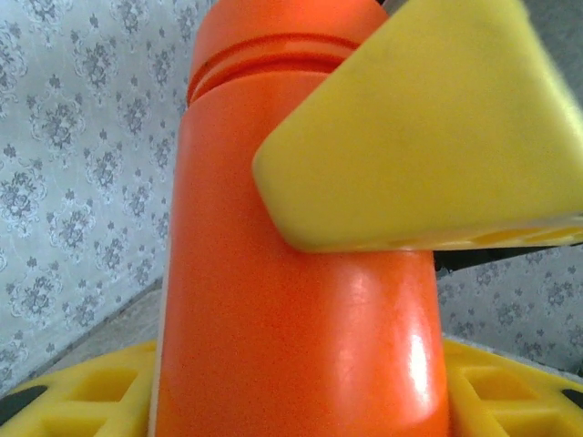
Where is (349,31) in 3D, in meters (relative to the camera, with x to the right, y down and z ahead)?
(0.010, -0.035, 0.066)

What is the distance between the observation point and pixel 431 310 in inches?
2.50

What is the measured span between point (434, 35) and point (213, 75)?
0.044 metres

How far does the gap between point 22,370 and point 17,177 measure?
0.784 feet

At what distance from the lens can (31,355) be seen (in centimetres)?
43.5

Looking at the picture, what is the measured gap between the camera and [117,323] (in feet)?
1.749

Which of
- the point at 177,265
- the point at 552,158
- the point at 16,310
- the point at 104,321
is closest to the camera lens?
the point at 552,158

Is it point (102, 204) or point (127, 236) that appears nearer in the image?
point (102, 204)

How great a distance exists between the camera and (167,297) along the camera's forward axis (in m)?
0.063

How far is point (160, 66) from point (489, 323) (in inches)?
27.85

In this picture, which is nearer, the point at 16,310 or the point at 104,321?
the point at 16,310

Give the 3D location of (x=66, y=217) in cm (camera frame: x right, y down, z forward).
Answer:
(-28.1, -0.2, 43.5)

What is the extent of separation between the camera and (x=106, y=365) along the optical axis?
70mm

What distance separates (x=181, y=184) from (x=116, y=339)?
527mm

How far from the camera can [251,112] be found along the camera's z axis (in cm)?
6.1

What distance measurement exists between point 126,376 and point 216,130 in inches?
1.99

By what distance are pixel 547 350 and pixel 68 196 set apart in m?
0.800

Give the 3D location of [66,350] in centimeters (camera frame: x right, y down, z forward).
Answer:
(-31.2, 17.9, 48.0)

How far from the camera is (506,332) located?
0.647 m

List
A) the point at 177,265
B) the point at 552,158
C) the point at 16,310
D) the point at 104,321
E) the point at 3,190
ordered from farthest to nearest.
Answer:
the point at 104,321
the point at 16,310
the point at 3,190
the point at 177,265
the point at 552,158

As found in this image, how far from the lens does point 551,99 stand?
0.122 ft

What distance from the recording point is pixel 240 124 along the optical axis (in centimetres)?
6.2

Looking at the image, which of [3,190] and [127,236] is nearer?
[3,190]
